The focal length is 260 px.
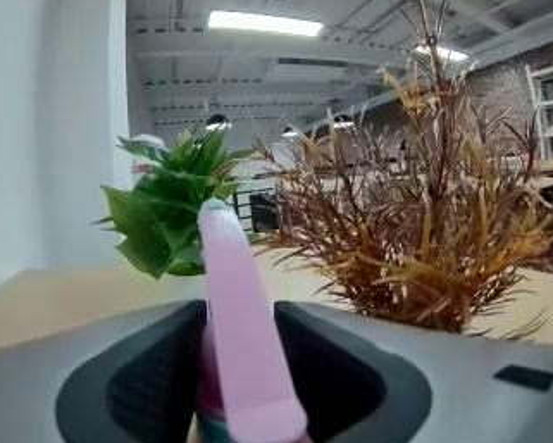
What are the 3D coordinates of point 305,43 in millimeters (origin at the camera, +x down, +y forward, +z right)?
(-2328, 2968, 456)

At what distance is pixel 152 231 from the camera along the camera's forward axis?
26.5cm

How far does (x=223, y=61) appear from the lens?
3.078 meters

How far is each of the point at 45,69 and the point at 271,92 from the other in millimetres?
3584

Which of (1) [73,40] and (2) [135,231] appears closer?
(2) [135,231]

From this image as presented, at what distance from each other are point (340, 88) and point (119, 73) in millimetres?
3861

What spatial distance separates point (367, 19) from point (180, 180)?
3.773 meters

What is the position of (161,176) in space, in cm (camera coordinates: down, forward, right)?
(-4.4, 24.6, -11.8)

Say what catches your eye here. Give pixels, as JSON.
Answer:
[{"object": "pink spray bottle", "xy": [243, 336]}]

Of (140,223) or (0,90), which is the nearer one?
(140,223)

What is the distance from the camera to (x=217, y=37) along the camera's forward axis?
2.562 metres

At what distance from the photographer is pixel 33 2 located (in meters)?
0.429

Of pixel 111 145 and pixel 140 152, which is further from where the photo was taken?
pixel 111 145

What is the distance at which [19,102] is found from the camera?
0.485 meters

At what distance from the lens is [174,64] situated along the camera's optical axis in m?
2.952

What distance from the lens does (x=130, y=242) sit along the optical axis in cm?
28.7

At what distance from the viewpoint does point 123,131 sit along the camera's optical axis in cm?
102.4

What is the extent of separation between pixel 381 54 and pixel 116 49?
399.6 centimetres
